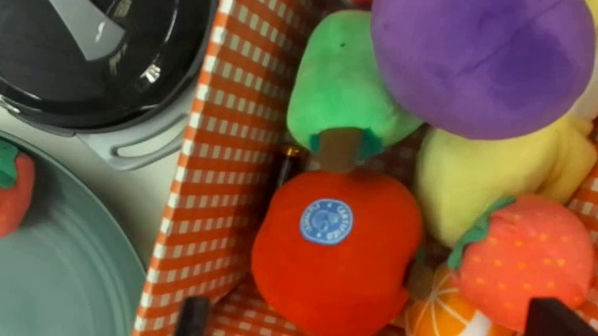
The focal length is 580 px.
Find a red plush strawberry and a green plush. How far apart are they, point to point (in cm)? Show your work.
Red plush strawberry: pixel (523, 257), depth ≈ 21.9 cm
Green plush: pixel (343, 102), depth ≈ 22.6 cm
Offset in the image plane ≈ 9.0 cm
Depth offset = 22.6 - 21.9 = 0.7 cm
Total distance = √(offset in the image plane² + depth offset²) = √(9.0² + 0.7²) = 9.0 cm
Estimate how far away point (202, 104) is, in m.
0.217
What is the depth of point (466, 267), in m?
0.232
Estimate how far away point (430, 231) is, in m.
0.277
